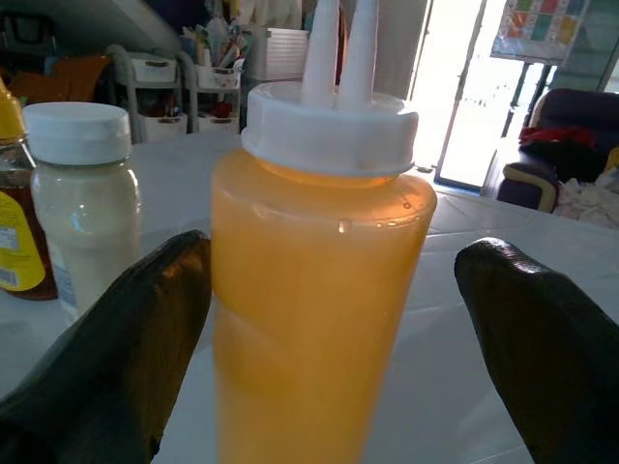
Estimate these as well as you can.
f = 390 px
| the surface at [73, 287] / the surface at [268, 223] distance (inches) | 6.0 |
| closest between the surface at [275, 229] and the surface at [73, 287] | surface at [275, 229] |
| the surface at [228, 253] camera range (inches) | 3.3 |
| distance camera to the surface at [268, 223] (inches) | 2.9 |
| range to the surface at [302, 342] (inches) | 3.4 |
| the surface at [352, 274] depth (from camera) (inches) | 3.0 |
